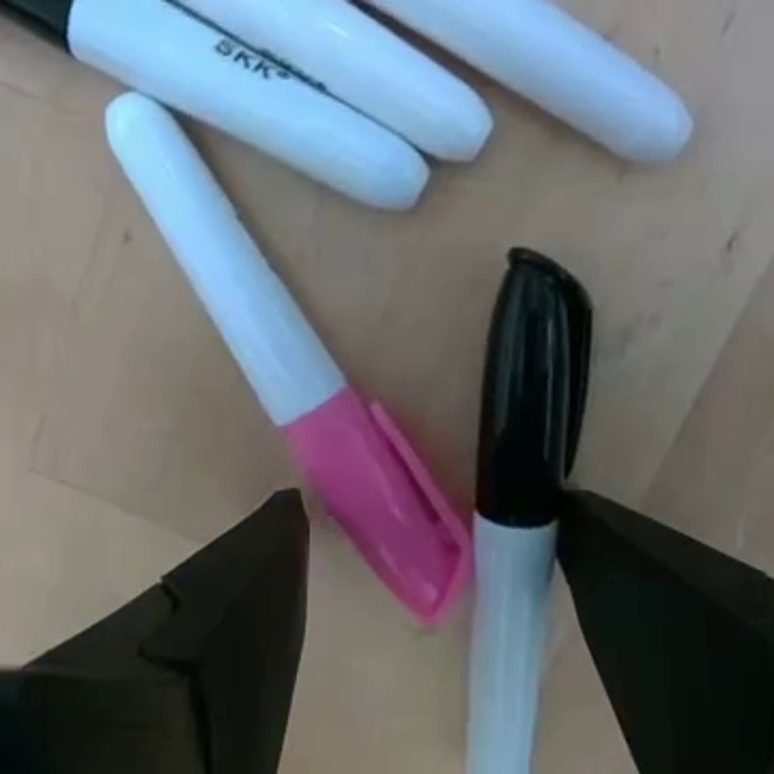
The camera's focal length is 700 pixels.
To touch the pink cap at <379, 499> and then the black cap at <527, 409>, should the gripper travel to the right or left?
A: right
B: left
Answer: A
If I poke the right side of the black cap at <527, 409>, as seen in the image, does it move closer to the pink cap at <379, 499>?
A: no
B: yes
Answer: B
